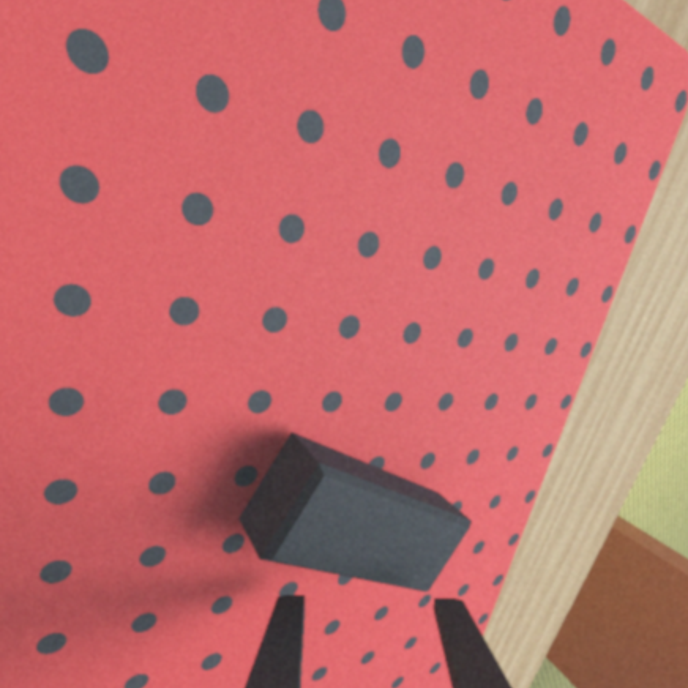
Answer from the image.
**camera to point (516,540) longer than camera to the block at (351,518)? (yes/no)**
Yes.

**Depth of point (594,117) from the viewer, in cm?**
Point (594,117) sits about 11.1 cm away.

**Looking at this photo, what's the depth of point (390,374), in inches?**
Roughly 4.1 in from the viewpoint.

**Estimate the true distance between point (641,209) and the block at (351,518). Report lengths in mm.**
113 mm or so.

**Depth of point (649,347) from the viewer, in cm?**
16.3 cm.

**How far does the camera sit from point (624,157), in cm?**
Its depth is about 12.1 cm.

